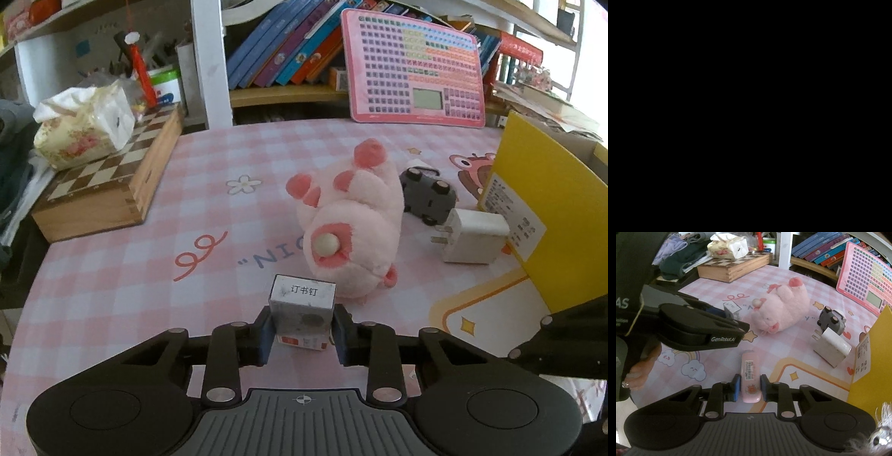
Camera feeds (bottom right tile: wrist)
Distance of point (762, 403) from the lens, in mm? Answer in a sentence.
The range from the camera to point (762, 403) is 153 mm.
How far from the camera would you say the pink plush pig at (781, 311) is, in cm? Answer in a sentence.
Measured from the camera, the pink plush pig at (781, 311) is 18.0 cm away.
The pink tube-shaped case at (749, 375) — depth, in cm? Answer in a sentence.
The pink tube-shaped case at (749, 375) is at a depth of 14.0 cm.
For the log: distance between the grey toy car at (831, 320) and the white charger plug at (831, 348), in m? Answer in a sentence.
The 3D distance between the grey toy car at (831, 320) and the white charger plug at (831, 348) comes to 0.065 m.
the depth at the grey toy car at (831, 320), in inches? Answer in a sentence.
From the viewpoint of this photo, the grey toy car at (831, 320) is 7.7 in away.
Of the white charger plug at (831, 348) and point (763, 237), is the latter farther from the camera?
yes
